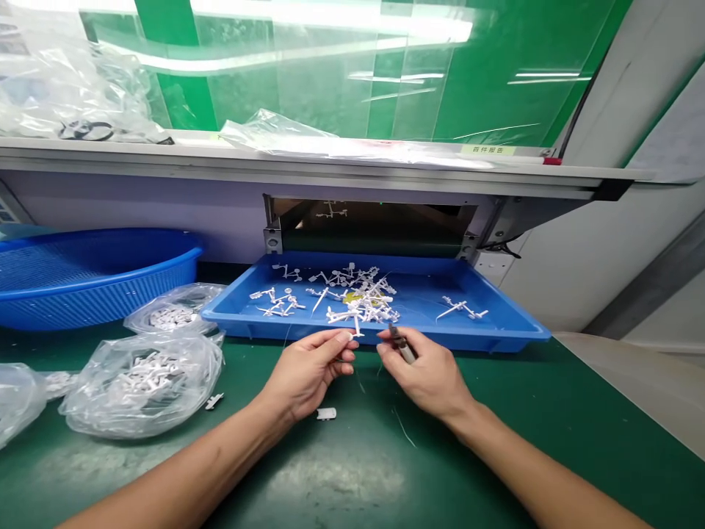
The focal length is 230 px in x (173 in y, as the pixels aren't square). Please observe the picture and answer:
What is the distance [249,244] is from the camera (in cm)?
64.4

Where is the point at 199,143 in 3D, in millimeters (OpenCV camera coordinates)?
(-298, -312, 444)

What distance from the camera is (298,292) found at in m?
0.560

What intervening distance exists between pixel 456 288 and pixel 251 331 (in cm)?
53.0

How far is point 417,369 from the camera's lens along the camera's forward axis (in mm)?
261

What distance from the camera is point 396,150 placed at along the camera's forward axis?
0.443 metres

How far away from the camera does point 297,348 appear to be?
286mm

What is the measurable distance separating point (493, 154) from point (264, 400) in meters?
0.657

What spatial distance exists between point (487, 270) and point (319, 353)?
1.854 ft

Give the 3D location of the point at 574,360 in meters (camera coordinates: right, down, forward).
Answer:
(0.381, 0.219, 0.412)

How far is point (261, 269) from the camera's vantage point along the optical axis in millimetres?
580

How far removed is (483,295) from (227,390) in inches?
22.10

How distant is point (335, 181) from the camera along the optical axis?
16.84 inches

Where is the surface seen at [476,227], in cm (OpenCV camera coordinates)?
(34.1, -13.5, 65.1)

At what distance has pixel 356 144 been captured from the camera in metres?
0.450

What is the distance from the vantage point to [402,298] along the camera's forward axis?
0.596 m
